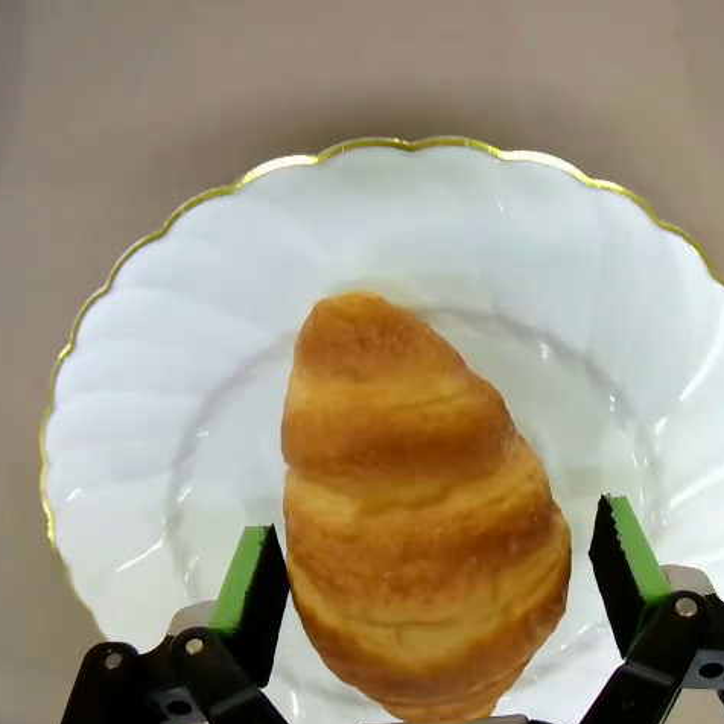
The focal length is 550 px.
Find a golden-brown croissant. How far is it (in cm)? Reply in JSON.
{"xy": [420, 525], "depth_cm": 10.6}
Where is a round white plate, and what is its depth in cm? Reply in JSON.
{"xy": [636, 350], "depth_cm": 12.4}
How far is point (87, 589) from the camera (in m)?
0.153
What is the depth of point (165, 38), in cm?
11.1
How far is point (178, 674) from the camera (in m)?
0.088
